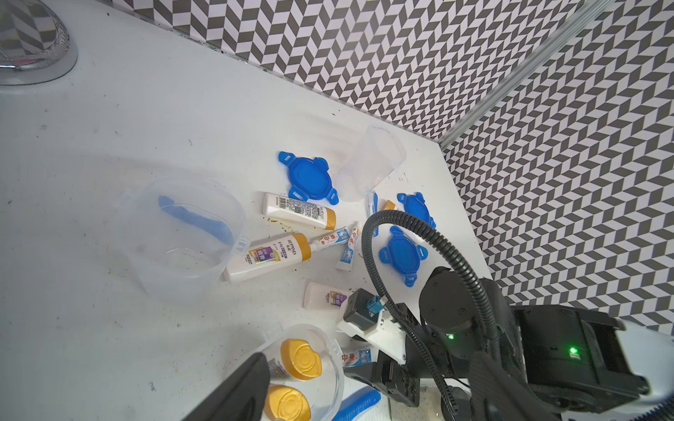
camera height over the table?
0.346 meters
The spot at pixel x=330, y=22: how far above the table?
0.134 meters
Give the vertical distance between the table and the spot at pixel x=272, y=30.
0.072 meters
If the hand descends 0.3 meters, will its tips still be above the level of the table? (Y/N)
N
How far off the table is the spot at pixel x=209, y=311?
0.000 meters
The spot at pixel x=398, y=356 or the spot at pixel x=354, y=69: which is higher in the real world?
the spot at pixel x=398, y=356
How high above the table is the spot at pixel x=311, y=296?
0.020 meters
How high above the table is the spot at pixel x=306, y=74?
0.021 meters
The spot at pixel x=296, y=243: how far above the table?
0.024 meters
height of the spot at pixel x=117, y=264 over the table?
0.000 meters
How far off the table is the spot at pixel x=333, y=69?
0.057 meters
